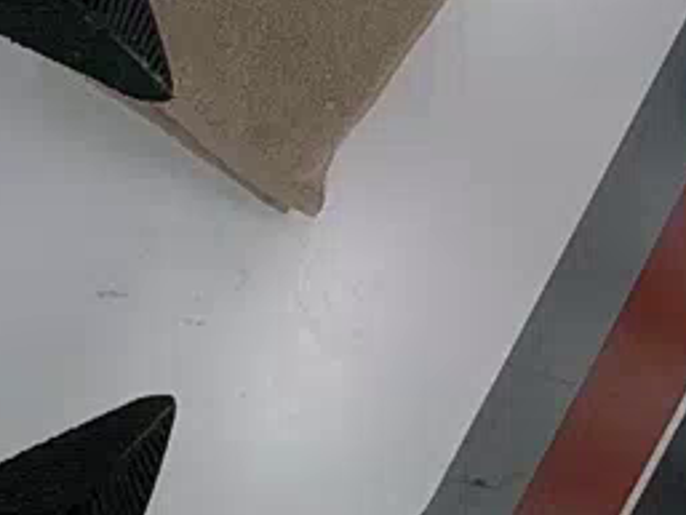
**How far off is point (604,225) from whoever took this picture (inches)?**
Roughly 70.5 in

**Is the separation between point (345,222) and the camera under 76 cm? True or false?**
True

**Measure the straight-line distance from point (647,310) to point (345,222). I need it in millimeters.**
Roughly 2091 mm

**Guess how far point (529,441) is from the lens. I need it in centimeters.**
Roughly 198.3 cm

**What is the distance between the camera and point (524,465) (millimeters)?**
Roughly 2014 mm

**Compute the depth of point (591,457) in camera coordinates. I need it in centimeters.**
Roughly 224.5 cm

